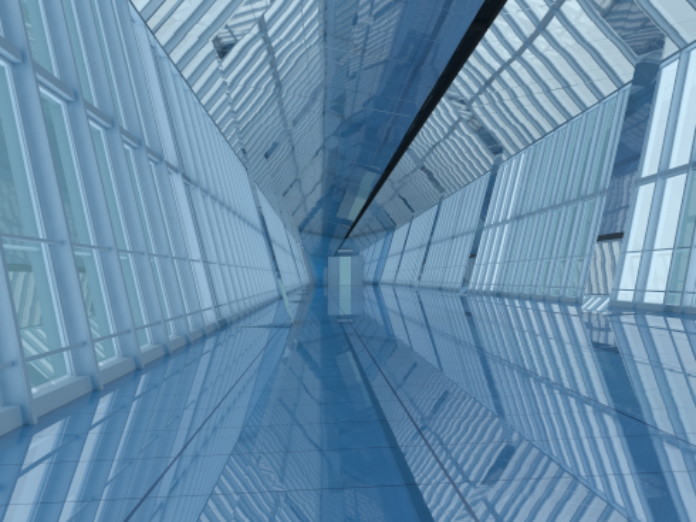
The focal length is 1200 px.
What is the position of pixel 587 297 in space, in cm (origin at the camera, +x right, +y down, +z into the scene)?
(399, 60, 2121)

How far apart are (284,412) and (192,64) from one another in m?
13.2

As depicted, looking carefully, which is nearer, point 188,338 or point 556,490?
point 556,490

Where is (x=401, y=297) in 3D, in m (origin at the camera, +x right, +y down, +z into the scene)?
(1.70, 1.04, 40.58)

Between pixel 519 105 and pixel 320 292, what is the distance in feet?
109

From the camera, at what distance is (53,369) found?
67.0ft

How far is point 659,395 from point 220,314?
14299 millimetres

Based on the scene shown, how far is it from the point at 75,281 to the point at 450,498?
17.1ft

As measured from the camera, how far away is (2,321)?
273 inches

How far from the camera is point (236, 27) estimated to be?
17932 mm

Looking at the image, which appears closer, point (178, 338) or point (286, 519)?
point (286, 519)

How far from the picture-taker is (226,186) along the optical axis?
19455 millimetres

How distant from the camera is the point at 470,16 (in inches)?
566

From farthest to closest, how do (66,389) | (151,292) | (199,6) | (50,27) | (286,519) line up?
(199,6) → (151,292) → (50,27) → (66,389) → (286,519)

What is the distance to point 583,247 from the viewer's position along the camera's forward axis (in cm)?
4743

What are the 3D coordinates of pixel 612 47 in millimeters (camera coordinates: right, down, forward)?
(4308, -3287, 19576)

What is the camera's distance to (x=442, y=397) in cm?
744

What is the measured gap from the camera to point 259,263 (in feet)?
63.8

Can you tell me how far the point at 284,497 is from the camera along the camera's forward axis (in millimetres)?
4378

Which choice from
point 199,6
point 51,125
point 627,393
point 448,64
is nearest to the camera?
point 627,393

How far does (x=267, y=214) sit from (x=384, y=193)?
1068 cm

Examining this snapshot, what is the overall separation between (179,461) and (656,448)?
185cm

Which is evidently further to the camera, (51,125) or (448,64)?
(51,125)
